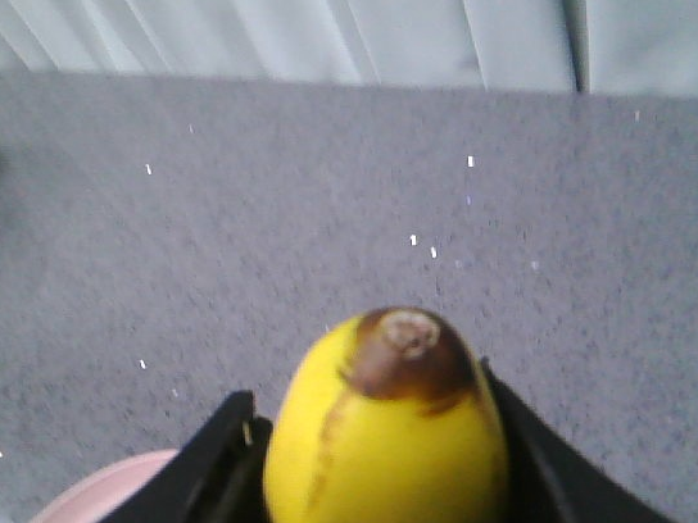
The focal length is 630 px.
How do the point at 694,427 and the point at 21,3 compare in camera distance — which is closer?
the point at 694,427

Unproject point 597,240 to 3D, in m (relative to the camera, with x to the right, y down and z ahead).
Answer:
(0.169, -0.014, 0.431)

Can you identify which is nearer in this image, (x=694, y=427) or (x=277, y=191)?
(x=694, y=427)

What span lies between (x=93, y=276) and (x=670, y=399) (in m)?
0.47

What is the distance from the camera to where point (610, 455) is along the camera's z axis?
333 millimetres

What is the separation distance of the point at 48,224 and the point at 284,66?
30.2 cm

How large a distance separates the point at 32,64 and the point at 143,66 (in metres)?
0.27

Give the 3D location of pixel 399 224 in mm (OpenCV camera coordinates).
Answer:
(40, -29, 501)

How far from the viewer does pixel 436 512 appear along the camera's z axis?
8.0 cm

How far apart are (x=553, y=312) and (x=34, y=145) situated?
2.229ft

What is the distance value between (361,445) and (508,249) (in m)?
0.39

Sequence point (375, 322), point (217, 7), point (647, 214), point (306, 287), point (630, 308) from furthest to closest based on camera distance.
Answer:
point (217, 7)
point (306, 287)
point (647, 214)
point (630, 308)
point (375, 322)

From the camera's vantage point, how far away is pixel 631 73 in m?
0.51

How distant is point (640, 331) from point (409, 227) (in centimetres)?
18.6

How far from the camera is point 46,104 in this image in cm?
87.6

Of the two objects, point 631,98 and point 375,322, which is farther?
point 631,98

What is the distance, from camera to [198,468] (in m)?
0.08

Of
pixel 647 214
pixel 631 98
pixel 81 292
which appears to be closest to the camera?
pixel 647 214

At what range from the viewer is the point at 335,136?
2.008ft

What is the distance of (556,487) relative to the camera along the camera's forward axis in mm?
78

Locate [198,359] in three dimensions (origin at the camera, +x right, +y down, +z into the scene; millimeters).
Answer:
(-112, 73, 472)

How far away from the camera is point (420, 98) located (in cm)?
61.3

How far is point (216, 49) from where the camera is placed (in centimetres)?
73.6
